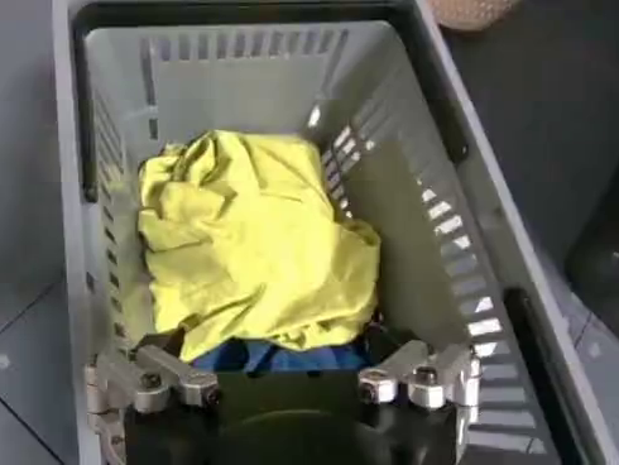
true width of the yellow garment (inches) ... 9.2
